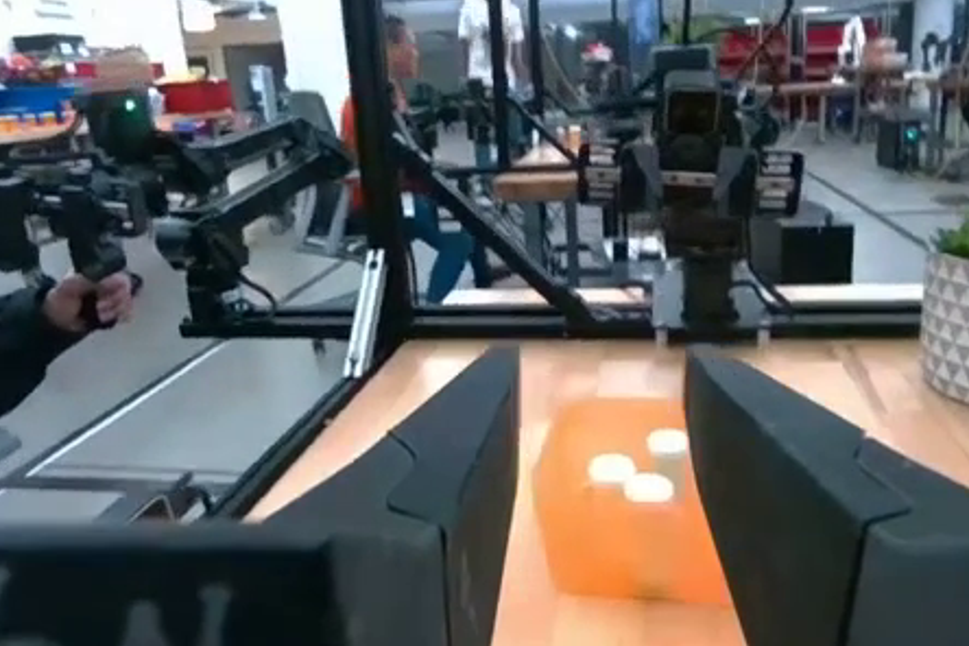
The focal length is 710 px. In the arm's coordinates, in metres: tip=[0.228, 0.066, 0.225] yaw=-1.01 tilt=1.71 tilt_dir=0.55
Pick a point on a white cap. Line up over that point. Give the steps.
White cap: pixel (649, 489)
Going straight down, the gripper lands: below the image
Error right in the image ≈ 0.035 m
Error up in the image ≈ 0.257 m
Image right, in the arm's axes = (cos(yaw), sin(yaw)) = (cos(-1.01), sin(-1.01)) = (0.532, -0.847)
Image up, in the arm's axes = (-sin(yaw), cos(yaw)) = (0.847, 0.532)
Move = error right × image right + error up × image up = 0.035 × (0.532, -0.847) + 0.257 × (0.847, 0.532) = (0.236, 0.107) m
Goal = tip + move = (0.228, 0.066) + (0.236, 0.107) = (0.464, 0.173) m
Length of the move = √(0.236² + 0.107²) = 0.259 m
Lined up before moving (within 0.02 m)? 0.259 ≥ 0.02, so no
